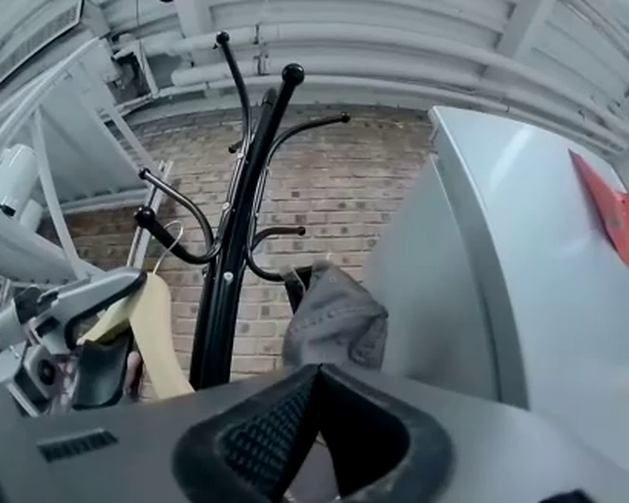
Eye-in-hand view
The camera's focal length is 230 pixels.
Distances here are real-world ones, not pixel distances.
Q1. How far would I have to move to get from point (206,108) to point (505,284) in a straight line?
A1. They're about 65.5 inches apart.

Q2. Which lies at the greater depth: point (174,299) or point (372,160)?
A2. Point (372,160) is further away.

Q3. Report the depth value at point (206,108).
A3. Point (206,108) sits about 49.4 inches away.

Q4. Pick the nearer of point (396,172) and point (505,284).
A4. Looks like point (505,284).

